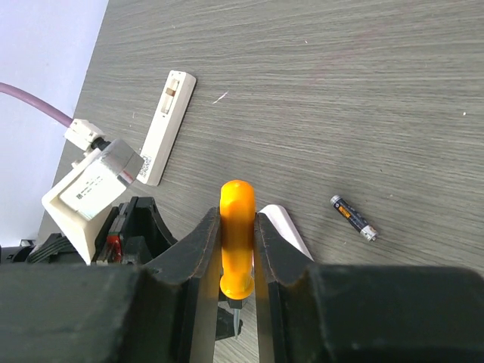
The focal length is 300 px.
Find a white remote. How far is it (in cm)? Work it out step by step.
Position in the image: (180, 83)
Edge pixels: (144, 183), (184, 73)
Apparent size = √((184 - 144)² + (183 - 73)²) = 117 px
True size ≈ 14.6 cm
Distance = focal length × true size / apparent size = 300 × 14.6 / 117 = 37.4 cm
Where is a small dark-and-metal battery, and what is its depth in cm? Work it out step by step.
Position in the image: (346, 211)
Edge pixels: (333, 197), (375, 239)
Apparent size = √((375 - 333)² + (239 - 197)²) = 59 px
True size ≈ 4.3 cm
Distance = focal length × true size / apparent size = 300 × 4.3 / 59 = 21.9 cm
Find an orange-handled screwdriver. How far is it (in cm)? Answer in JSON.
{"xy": [237, 196], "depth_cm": 12.7}
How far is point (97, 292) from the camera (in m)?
0.03
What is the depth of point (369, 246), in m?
0.22
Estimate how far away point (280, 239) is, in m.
0.10
